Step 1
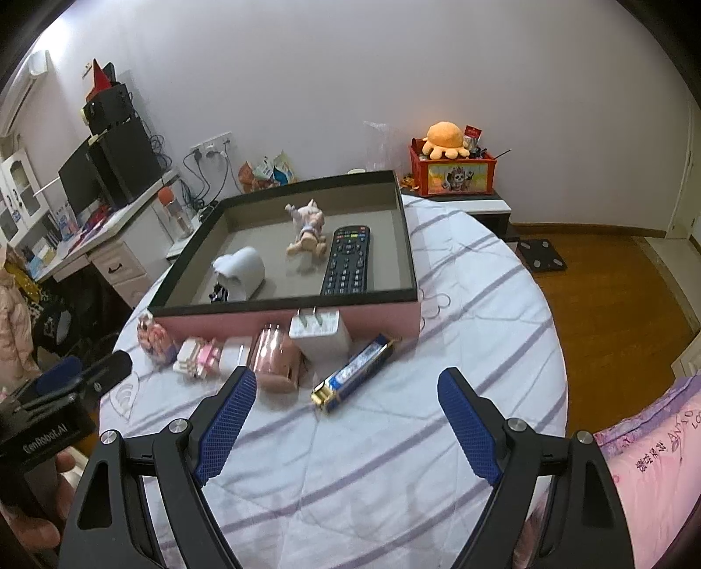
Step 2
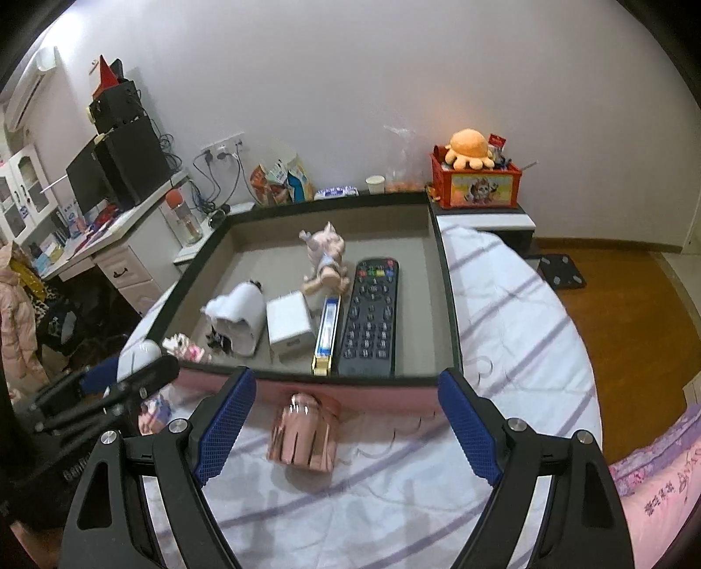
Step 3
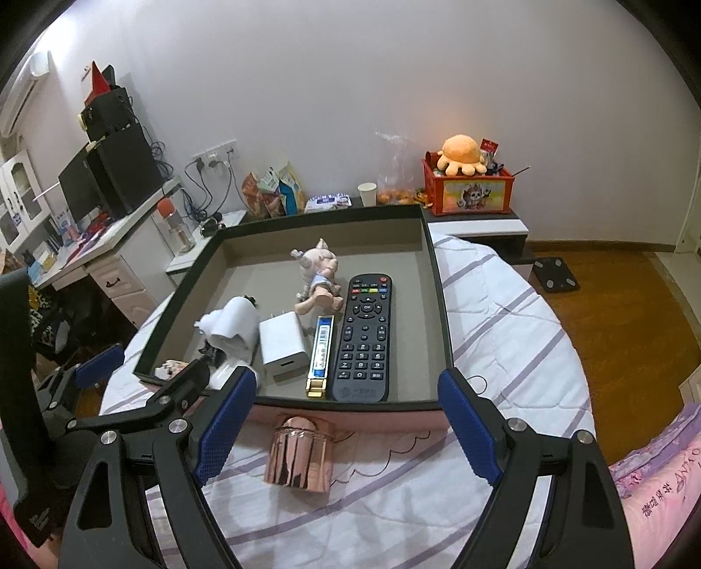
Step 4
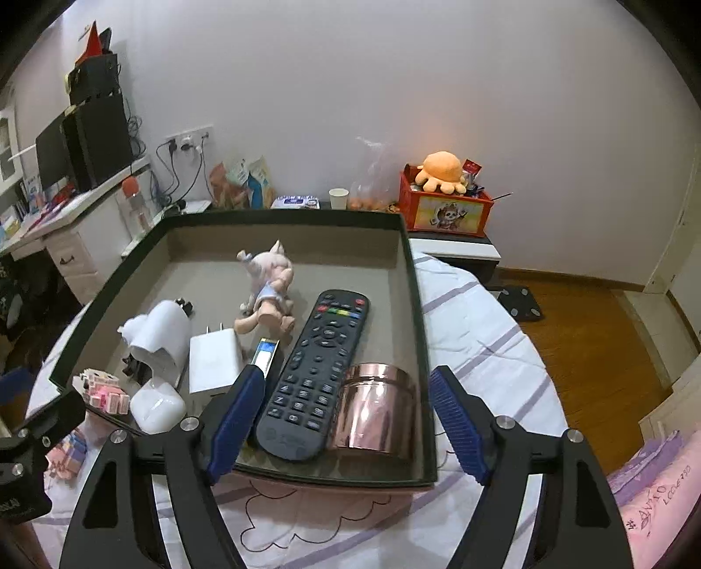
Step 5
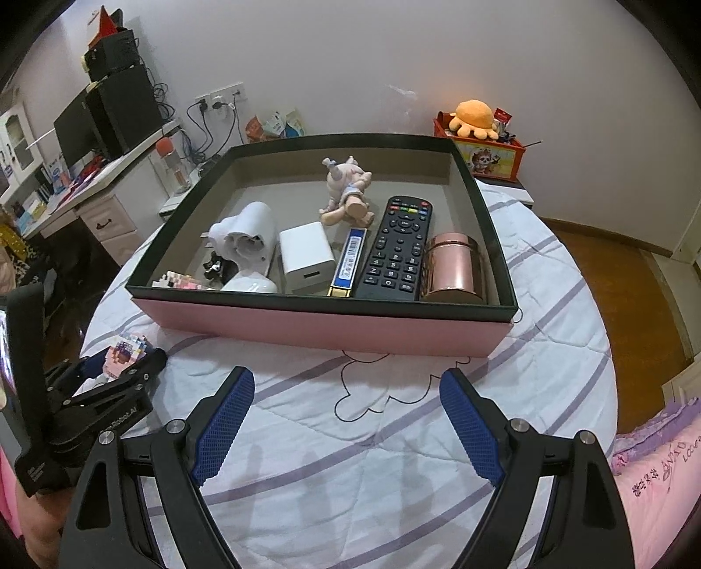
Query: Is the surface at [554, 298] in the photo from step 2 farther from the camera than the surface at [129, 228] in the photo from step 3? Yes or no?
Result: no
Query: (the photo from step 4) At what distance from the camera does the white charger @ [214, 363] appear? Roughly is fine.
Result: 17 centimeters
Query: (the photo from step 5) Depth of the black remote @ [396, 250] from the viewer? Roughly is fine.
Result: 21 centimeters
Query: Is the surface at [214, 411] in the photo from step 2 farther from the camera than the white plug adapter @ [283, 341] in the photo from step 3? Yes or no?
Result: no
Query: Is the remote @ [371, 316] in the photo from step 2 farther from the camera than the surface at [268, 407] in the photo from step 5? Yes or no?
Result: yes
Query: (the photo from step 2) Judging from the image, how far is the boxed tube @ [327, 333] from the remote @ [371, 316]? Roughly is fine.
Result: 4 centimeters
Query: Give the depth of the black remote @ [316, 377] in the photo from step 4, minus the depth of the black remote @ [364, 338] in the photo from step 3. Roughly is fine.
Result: -5 centimeters
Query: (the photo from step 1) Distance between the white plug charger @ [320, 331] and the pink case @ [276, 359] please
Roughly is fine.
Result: 4 centimeters
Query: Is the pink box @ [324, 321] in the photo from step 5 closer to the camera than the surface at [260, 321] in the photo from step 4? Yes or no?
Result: yes
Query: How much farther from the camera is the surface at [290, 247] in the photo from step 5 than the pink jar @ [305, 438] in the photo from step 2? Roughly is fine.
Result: 5 centimeters
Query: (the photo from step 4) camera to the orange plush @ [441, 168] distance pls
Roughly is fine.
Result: 81 centimeters
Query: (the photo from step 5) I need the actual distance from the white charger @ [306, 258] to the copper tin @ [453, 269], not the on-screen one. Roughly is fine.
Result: 11 centimeters
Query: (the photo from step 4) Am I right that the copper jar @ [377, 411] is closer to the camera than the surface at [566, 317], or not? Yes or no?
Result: yes
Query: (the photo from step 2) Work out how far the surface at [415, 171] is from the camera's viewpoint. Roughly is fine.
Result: 98 centimeters
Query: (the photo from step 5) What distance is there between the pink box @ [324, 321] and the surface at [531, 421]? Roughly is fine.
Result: 15 centimeters
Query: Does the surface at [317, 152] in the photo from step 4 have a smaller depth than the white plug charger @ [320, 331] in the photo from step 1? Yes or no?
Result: no
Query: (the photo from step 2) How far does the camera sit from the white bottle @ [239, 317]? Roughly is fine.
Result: 22 centimeters
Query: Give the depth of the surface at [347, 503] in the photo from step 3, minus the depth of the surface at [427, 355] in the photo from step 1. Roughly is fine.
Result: -6 centimeters
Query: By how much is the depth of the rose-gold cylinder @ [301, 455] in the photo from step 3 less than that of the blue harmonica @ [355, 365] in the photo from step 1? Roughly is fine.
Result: 5 centimeters
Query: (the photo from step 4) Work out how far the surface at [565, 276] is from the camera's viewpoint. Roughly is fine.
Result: 136 centimeters
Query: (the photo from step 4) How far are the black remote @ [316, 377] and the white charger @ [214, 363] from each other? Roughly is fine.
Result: 7 centimeters
